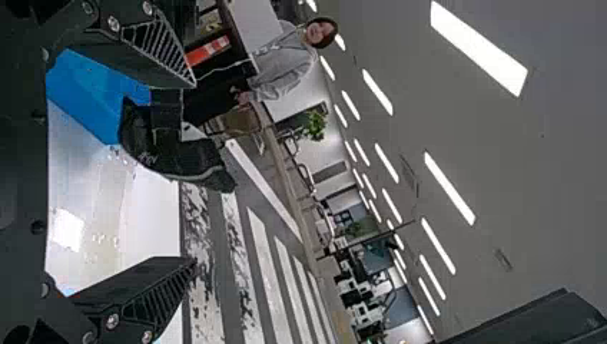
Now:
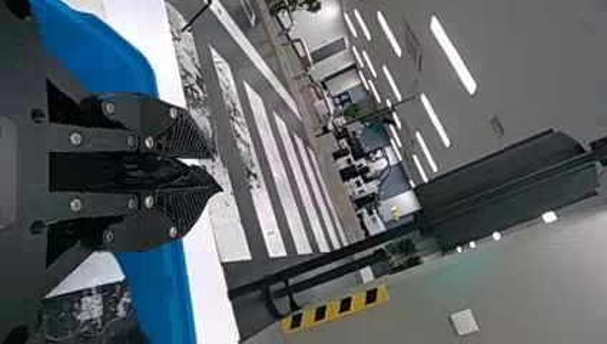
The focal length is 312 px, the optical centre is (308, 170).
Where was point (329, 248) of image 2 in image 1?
out of view
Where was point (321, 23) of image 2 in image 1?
[324, 149]
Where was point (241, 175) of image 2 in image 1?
[235, 314]
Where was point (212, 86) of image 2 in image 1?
[216, 218]
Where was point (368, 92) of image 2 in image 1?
[369, 211]
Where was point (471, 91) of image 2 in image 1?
[471, 221]
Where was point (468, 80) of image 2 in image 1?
[467, 212]
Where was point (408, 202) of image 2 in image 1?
[417, 333]
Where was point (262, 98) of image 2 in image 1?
[264, 222]
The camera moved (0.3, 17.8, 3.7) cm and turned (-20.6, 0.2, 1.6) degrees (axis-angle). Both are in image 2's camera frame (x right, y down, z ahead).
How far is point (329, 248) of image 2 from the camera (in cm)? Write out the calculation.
Match in image 1: out of view, so can't triangulate
Estimated depth ≈ 468.1 cm
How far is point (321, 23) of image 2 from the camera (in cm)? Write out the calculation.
Match in image 1: (324, 149)
Lens distortion: small
Without the rotation = (324, 149) rotated by (20.6, -0.2, -1.6) degrees = (322, 28)
Parallax in y = 28 − 23 = 5 px, too small to triangulate
Estimated depth ≈ 858.4 cm
